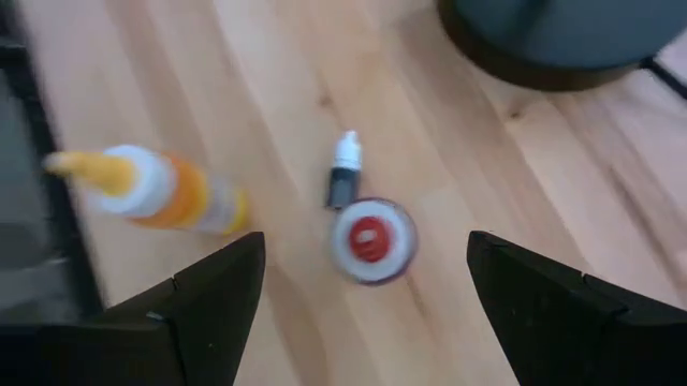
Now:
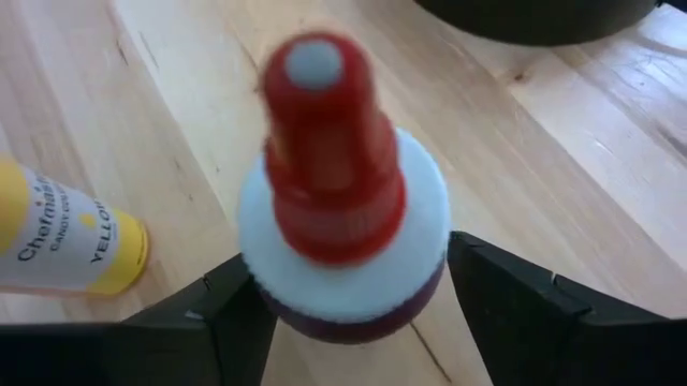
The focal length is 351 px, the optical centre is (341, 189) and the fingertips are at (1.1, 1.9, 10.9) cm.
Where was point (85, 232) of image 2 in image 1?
[227, 205]
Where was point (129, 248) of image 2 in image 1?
[240, 211]
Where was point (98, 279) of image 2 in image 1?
[227, 228]
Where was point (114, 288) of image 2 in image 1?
[231, 233]
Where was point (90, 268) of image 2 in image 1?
[225, 224]
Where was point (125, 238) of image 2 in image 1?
[239, 206]
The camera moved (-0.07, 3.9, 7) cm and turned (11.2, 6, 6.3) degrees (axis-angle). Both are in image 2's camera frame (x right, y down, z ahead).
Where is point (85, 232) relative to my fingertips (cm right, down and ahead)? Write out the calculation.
In image 1: (227, 205)
Lens distortion: small
Without the rotation = (227, 205) rotated by (-11.2, -6, -6.3) degrees = (187, 293)
Disparity in x = 187 − 85 = 102 px
Pixels from centre = 187 − 341 = -154 px
Depth = (focal length × move right − pixels from centre × move ahead) ÷ disparity = (351 × (-0.07) − (-154) × 7) ÷ 102 = (-24.57 − (-1078)) ÷ 102 = 1053.43 ÷ 102 = 10.3 cm
Right of the camera = (x − centre x) × depth ÷ focal length = (85 − 341) × 10.3 ÷ 351 = -7.5 cm
Down from the camera = (y − centre y) × depth ÷ focal length = (232 − 189) × 10.3 ÷ 351 = 1.3 cm
Offset = (right, down, depth) − fingertips = (-7.5, 1.3, 10.3) − (1.1, 1.9, 10.9) = (-8.6, -0.6, -0.6) cm
Between the fingers? no
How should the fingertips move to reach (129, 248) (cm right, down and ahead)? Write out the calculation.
In image 1: (240, 211)
Lens distortion: small
Without the rotation = (240, 211) rotated by (-11.2, -6, -6.3) degrees = (202, 298)
Disparity in x = 202 − 129 = 73 px
Pixels from centre = 202 − 341 = -139 px
Depth = (focal length × move right − pixels from centre × move ahead) ÷ disparity = (351 × (-0.07) − (-139) × 7) ÷ 73 = (-24.57 − (-973)) ÷ 73 = 948.43 ÷ 73 = 13.0 cm
Right of the camera = (x − centre x) × depth ÷ focal length = (129 − 341) × 13.0 ÷ 351 = -7.9 cm
Down from the camera = (y − centre y) × depth ÷ focal length = (248 − 189) × 13.0 ÷ 351 = 2.2 cm
Offset = (right, down, depth) − fingertips = (-7.9, 2.2, 13.0) − (1.1, 1.9, 10.9) = (-9.0, 0.3, 2.1) cm
Between the fingers? no
